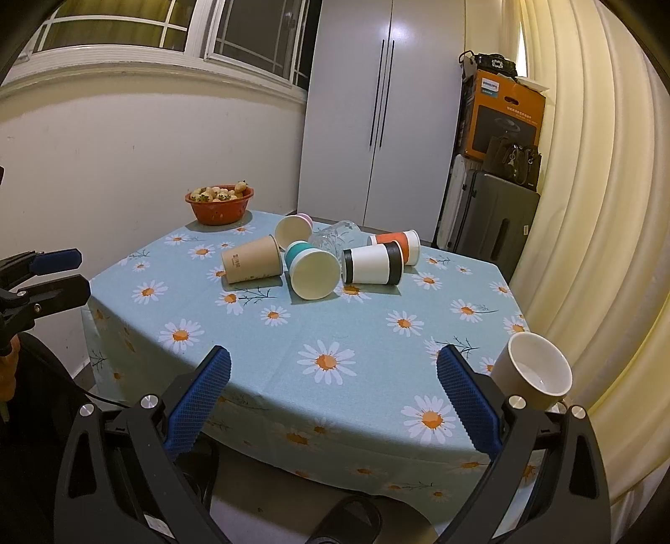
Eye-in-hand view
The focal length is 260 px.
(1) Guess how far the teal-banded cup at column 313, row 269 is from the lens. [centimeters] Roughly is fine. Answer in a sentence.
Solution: The teal-banded cup at column 313, row 269 is at a depth of 36 centimeters.
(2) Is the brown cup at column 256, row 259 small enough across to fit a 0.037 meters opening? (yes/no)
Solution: no
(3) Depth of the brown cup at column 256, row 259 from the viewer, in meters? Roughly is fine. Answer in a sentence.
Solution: In camera coordinates, the brown cup at column 256, row 259 has a depth of 0.38 meters.
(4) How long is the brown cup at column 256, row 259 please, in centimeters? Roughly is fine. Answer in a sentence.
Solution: The longest side of the brown cup at column 256, row 259 is approximately 9 centimeters.
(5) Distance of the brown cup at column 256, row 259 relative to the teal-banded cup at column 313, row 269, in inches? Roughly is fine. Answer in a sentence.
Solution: Going straight from the teal-banded cup at column 313, row 269 to the brown cup at column 256, row 259 covers 4 inches.
